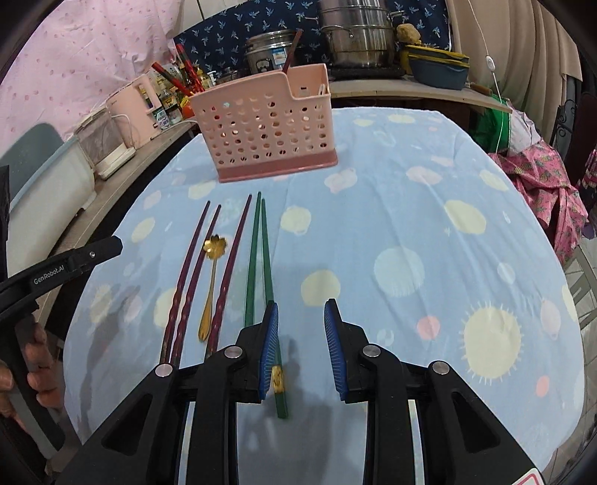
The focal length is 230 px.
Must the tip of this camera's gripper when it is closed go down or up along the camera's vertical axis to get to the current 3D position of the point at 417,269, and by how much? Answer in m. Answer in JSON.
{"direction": "up", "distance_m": 0.020}

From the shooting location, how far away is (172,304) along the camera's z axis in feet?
0.688

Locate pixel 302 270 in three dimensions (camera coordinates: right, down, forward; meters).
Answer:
(0.002, 0.017, 0.208)

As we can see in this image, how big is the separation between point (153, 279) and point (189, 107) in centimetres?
81.4

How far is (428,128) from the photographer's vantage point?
1.183ft

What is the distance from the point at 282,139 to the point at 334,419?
0.308 metres

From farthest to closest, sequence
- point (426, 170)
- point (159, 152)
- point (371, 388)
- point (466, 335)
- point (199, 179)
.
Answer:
point (159, 152) → point (199, 179) → point (426, 170) → point (466, 335) → point (371, 388)

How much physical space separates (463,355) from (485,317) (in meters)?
0.040

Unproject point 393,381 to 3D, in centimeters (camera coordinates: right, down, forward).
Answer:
(3.0, 4.2, 6.1)

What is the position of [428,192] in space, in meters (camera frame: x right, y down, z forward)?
(0.152, -0.069, 0.237)

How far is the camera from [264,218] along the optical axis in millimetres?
260

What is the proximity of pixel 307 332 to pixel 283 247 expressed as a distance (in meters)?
0.090

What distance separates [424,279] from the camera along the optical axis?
17.6 cm

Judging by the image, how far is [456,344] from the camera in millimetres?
136

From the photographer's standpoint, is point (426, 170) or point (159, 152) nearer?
point (426, 170)

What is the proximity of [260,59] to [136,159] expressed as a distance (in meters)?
0.621

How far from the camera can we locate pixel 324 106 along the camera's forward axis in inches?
9.81

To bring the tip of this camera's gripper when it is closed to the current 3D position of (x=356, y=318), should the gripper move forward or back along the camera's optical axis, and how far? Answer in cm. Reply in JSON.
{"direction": "forward", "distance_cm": 4.0}

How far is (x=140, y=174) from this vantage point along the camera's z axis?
1.434 ft

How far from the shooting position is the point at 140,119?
1.797 feet

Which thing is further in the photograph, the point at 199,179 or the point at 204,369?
the point at 199,179

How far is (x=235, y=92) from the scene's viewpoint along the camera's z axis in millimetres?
227

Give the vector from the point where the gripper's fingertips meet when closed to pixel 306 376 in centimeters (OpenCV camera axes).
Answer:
(0.4, 5.4, 1.9)

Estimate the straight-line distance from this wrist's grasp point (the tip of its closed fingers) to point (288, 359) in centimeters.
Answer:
5.5

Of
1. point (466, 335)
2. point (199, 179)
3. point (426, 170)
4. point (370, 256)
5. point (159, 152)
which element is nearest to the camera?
point (466, 335)

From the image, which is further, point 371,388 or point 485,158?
point 485,158

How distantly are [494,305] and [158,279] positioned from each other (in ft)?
1.146
